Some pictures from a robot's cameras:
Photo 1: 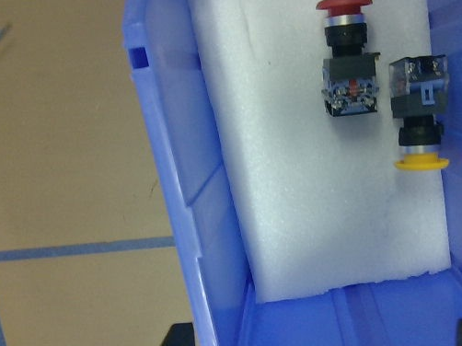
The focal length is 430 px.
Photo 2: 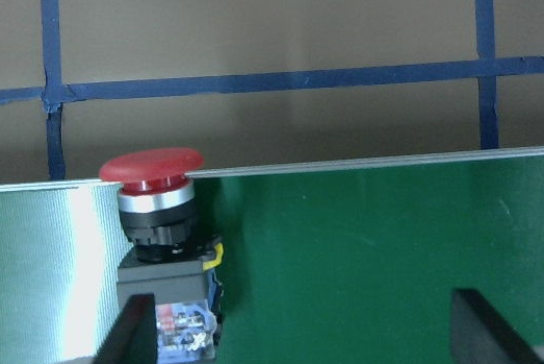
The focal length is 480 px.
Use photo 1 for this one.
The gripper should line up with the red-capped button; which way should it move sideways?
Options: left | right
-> right
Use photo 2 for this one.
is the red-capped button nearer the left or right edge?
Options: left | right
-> left
